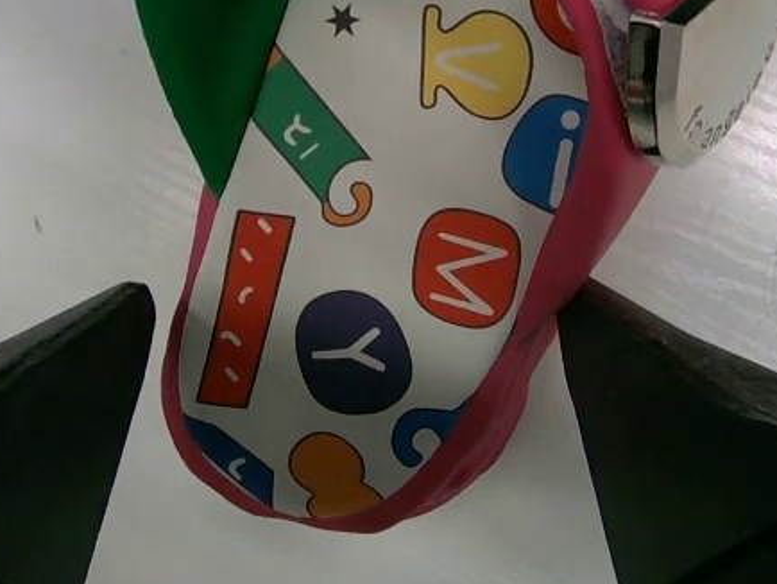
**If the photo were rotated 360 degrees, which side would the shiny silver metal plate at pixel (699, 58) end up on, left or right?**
Right.

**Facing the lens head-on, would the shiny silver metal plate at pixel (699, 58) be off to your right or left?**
Left.

